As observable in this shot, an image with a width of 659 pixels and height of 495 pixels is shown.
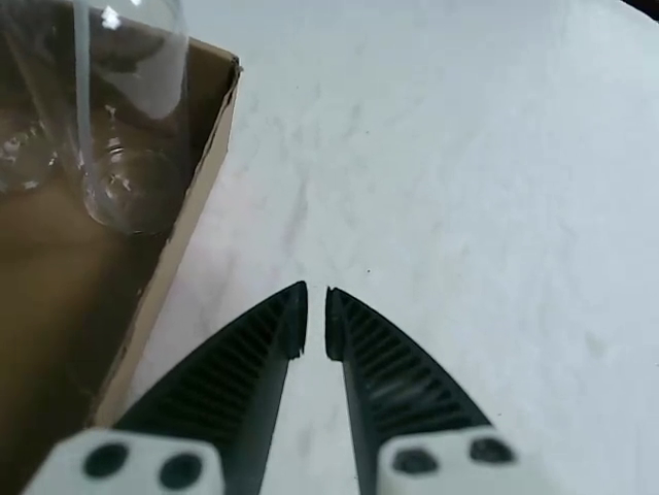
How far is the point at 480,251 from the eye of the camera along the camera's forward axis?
0.746 ft

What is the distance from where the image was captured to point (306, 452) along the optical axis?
0.163 m

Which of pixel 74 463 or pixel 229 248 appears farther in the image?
pixel 229 248

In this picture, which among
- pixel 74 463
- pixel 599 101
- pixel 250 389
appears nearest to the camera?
pixel 74 463

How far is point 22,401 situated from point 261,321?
0.088 metres

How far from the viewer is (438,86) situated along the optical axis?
0.278 m

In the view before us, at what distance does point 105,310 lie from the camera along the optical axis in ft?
0.539

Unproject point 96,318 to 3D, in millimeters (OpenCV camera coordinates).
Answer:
(-85, 24, 162)

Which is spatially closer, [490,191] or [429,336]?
[429,336]

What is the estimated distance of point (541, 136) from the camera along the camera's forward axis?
0.283m

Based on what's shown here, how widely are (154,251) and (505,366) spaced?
0.153m

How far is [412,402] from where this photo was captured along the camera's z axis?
91mm

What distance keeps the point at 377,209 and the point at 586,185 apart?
0.137 meters

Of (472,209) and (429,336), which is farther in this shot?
(472,209)

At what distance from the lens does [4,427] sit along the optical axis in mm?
140

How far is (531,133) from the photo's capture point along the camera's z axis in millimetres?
281

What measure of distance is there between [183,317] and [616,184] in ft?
0.844

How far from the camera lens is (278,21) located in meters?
0.265

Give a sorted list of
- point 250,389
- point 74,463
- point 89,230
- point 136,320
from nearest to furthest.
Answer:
point 74,463, point 250,389, point 136,320, point 89,230

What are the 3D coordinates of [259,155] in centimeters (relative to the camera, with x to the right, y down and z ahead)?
(-3.8, -4.4, 21.8)

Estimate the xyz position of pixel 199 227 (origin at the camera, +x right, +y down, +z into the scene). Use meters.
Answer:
(-0.058, -0.008, 0.192)

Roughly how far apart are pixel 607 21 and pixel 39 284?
437 mm

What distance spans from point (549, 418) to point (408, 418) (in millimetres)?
137
